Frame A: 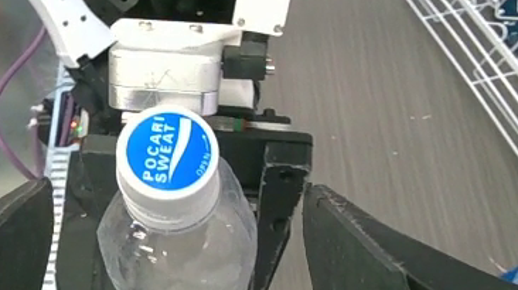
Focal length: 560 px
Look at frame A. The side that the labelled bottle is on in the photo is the left.
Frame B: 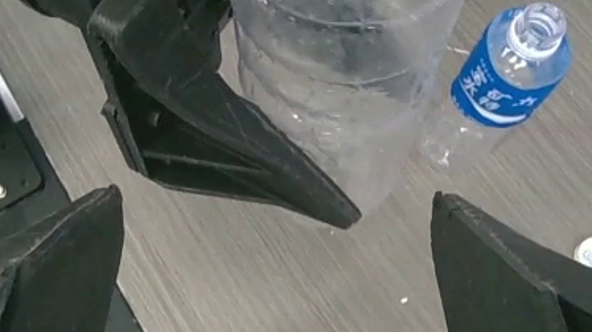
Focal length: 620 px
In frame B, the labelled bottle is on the right.
